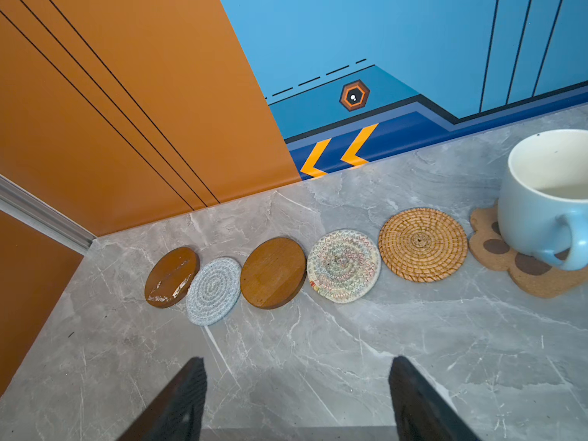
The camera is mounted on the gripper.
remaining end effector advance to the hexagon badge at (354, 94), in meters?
0.384 meters
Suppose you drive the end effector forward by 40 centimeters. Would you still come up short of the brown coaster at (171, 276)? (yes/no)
no
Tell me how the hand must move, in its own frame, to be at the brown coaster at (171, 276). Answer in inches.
left by 9.1 inches, down by 8.0 inches, forward by 12.4 inches
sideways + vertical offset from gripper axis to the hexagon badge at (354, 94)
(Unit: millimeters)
right by 89 millimeters, up by 73 millimeters
